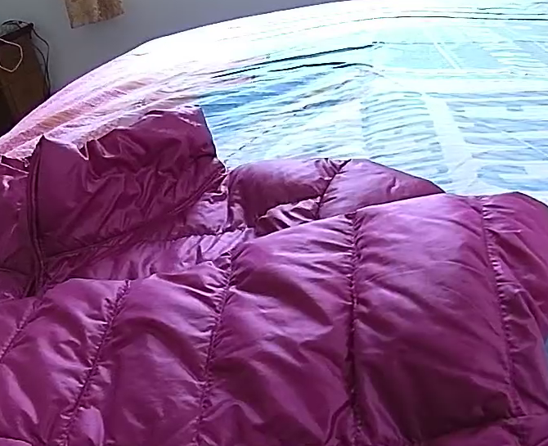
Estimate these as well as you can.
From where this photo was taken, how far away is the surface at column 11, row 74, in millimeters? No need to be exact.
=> ~1894 millimeters
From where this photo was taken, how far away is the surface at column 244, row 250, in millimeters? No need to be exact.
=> ~197 millimeters
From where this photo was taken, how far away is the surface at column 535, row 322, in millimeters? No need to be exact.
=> ~126 millimeters
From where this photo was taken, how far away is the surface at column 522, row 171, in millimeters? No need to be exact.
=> ~255 millimeters
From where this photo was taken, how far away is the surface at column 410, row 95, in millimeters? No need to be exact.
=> ~393 millimeters
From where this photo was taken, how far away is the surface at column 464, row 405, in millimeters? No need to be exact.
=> ~112 millimeters
